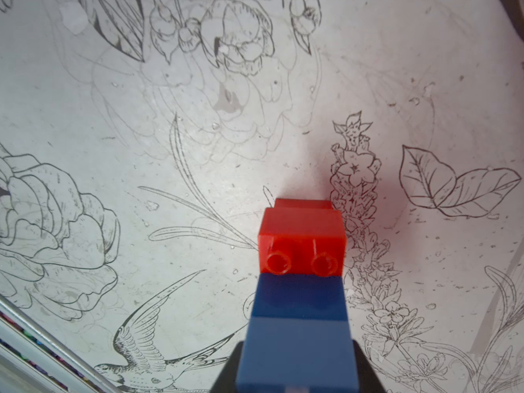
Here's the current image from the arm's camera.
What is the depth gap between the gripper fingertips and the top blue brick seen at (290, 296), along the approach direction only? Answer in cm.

0.6 centimetres

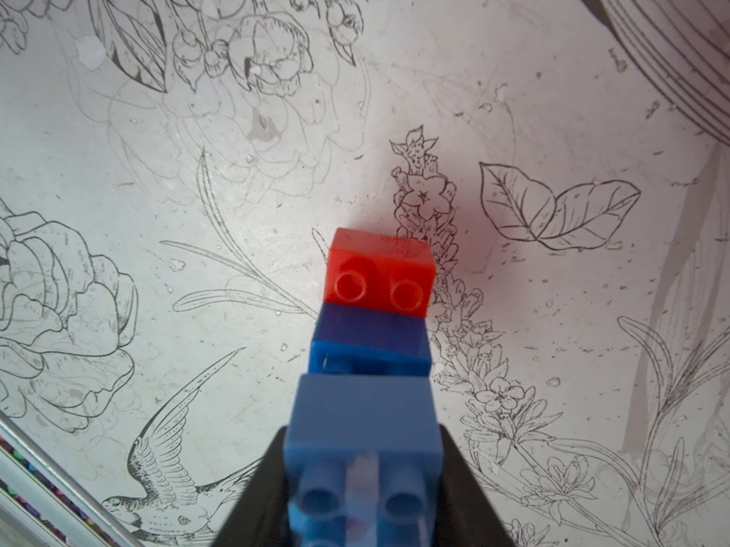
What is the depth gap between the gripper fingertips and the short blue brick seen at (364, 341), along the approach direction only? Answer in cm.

1.3 centimetres

